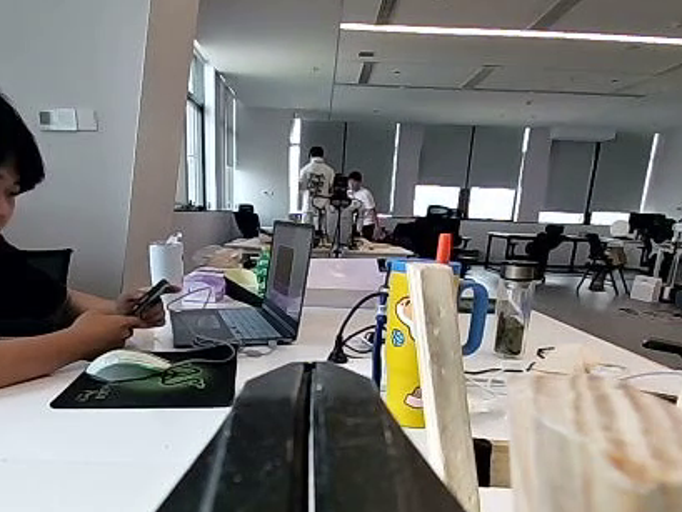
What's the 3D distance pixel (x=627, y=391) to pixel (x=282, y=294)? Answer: 101.5 centimeters
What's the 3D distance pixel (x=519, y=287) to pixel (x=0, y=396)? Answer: 87.9 centimeters
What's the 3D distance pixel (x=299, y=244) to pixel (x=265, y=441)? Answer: 100.4 centimeters
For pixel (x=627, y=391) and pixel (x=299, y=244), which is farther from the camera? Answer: pixel (x=299, y=244)
